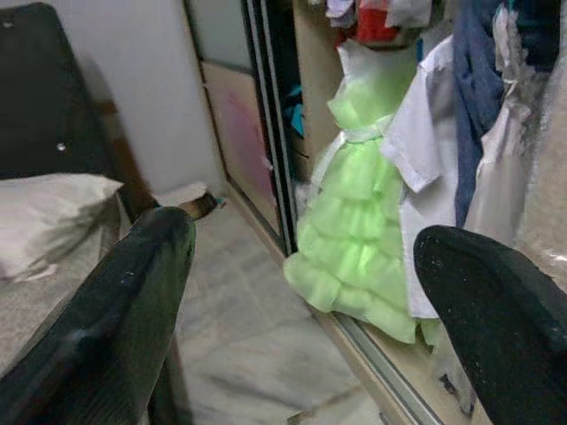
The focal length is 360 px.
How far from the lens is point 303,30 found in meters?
0.93

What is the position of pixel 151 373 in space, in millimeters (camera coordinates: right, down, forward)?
(-28, 34, 75)

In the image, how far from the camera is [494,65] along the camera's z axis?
0.51 metres

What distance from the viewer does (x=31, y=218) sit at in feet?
2.68

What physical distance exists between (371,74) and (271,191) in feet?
1.76

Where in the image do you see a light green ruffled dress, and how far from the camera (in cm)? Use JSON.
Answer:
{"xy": [353, 239], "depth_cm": 81.6}

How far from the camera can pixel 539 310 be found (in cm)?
6.1

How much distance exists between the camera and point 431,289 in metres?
0.10

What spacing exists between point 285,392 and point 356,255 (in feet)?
1.28

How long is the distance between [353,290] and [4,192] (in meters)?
0.88

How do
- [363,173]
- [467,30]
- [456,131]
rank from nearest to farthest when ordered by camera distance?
[467,30] < [456,131] < [363,173]

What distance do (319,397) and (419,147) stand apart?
63.9cm

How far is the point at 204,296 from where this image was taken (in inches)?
48.12

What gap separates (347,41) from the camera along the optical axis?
72.1 centimetres

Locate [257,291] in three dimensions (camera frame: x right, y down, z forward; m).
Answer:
(-0.097, 0.261, 1.203)

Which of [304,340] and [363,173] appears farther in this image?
[304,340]

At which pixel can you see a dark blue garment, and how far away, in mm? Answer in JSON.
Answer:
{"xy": [473, 80], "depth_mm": 517}

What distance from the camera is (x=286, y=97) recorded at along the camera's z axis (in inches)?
41.85

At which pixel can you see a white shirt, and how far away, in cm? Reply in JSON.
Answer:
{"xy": [424, 150], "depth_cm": 56.7}

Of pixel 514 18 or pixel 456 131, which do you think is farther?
pixel 456 131

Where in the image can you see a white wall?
[142,98]
